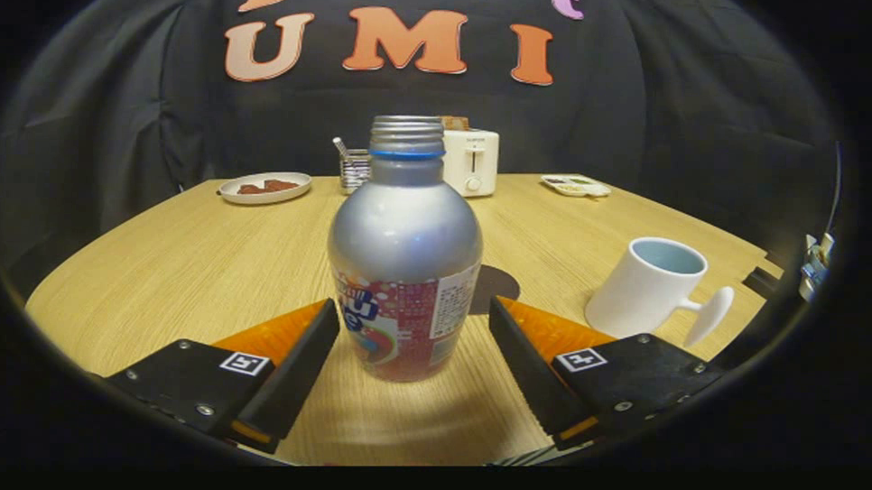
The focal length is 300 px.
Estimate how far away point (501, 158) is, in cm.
78.7
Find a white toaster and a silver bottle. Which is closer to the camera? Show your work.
White toaster: at (472, 161), depth ≈ 54.3 cm
Silver bottle: at (405, 254), depth ≈ 10.2 cm
Depths: 10.2 < 54.3
Closer to the camera: silver bottle
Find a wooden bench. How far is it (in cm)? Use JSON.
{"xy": [180, 272], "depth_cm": 25.5}
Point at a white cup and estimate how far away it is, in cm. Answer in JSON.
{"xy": [648, 287], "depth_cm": 12.9}
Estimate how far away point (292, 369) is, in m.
0.082
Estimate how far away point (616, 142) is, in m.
0.737
